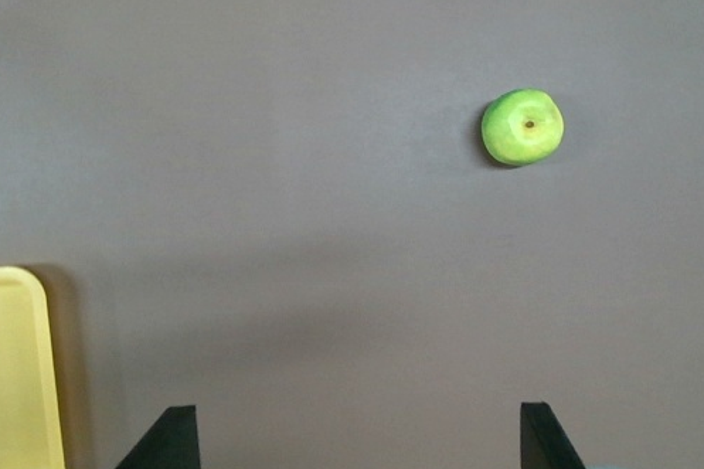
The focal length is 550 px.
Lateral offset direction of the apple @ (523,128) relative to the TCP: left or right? Right, as far as I can tell.
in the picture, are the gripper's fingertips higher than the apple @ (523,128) No.
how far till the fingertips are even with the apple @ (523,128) Approx. 400 mm.
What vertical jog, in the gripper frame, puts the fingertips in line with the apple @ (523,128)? The gripper should go 101 mm up.
